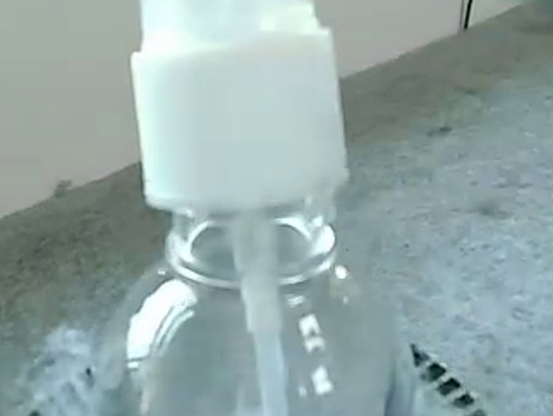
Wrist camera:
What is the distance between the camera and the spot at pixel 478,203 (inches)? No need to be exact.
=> Somewhere near 17 inches.
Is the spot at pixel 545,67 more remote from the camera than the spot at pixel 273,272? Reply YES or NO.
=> YES
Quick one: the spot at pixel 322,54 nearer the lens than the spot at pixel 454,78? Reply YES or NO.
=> YES
